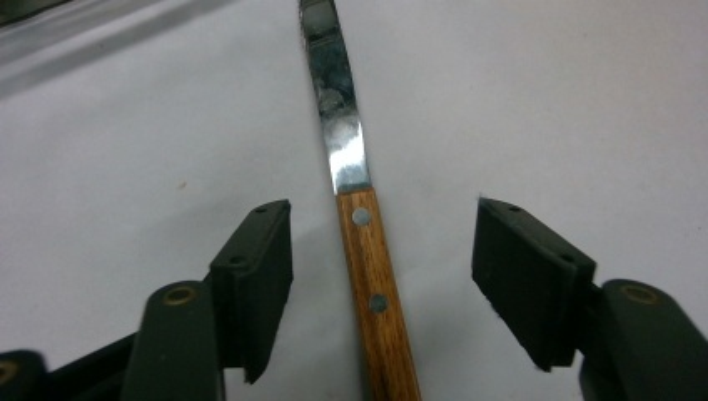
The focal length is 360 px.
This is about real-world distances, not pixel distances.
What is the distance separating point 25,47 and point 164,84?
51mm

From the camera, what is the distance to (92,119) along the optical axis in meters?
0.128

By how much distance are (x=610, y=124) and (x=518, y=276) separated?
102 mm

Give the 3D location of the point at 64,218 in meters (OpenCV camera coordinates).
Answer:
(-0.097, 0.006, 0.120)

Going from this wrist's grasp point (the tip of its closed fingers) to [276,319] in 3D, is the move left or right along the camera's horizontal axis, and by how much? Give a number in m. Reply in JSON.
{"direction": "left", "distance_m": 0.027}

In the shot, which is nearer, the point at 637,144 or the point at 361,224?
the point at 361,224

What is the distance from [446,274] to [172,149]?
0.106 metres

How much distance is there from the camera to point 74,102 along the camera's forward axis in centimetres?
12.8

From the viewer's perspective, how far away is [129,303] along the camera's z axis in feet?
0.381

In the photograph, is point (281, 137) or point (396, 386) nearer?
point (396, 386)

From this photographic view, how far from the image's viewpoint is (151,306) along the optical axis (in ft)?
0.199

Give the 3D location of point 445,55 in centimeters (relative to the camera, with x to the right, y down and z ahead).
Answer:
(3.6, -5.7, 14.3)

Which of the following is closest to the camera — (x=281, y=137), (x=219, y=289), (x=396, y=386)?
(x=219, y=289)

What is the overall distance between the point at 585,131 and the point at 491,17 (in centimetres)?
5.9

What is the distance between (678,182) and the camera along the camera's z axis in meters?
0.139

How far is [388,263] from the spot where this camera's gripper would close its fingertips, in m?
0.013

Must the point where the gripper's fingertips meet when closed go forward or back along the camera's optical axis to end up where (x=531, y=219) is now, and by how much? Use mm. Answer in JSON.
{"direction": "back", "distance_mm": 29}

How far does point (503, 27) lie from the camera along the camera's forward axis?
0.484ft

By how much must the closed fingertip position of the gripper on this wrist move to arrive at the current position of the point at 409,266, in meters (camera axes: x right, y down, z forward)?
(0.010, 0.015, 0.012)

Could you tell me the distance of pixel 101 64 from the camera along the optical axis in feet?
0.434

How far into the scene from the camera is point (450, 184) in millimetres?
132

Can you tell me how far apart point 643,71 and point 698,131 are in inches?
1.26

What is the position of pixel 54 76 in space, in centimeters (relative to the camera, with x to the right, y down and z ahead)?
(-10.8, -4.5, 13.0)

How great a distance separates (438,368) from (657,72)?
148 mm

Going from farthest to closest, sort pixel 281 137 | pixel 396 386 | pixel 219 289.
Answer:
pixel 281 137 → pixel 396 386 → pixel 219 289

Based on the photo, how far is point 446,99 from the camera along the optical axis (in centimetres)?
13.9
